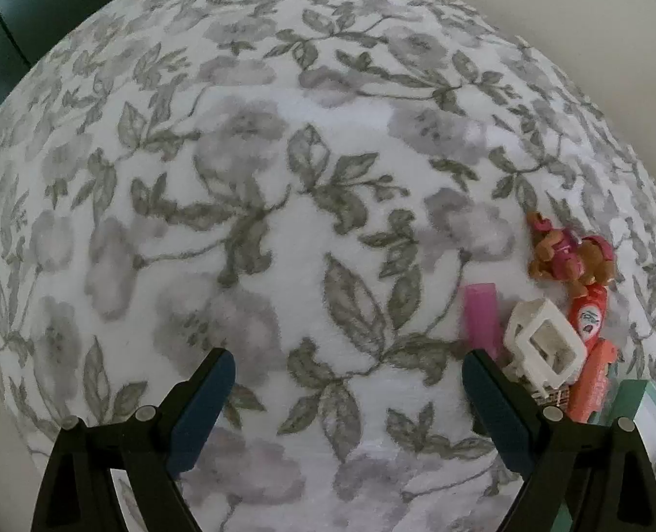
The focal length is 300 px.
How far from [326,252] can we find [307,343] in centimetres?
4.9

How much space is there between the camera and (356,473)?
5.24 inches

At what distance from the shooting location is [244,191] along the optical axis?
0.166 m

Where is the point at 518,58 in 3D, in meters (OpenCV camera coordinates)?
(0.216, -0.245, 0.230)

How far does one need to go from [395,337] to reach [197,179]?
5.82 inches

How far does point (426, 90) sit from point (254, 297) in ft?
0.655

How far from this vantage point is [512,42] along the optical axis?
9.39 inches

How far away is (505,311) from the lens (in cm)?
15.9

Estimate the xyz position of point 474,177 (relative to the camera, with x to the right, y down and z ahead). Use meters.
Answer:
(0.098, -0.061, 0.180)

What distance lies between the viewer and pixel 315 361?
0.482 ft

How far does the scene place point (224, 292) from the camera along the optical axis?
0.152 metres

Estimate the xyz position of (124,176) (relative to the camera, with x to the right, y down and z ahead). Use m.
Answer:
(-0.142, -0.062, 0.165)

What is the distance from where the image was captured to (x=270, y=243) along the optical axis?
0.525 ft

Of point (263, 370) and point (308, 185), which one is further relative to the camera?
point (308, 185)

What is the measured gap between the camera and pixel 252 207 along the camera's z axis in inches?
6.46

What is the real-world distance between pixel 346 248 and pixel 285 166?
0.062 metres

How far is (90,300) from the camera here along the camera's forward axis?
0.473 feet

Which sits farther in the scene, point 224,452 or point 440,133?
point 440,133

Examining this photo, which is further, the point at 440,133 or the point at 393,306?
the point at 440,133

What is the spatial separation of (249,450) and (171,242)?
0.403 ft

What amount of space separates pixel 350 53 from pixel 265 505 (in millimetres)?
325
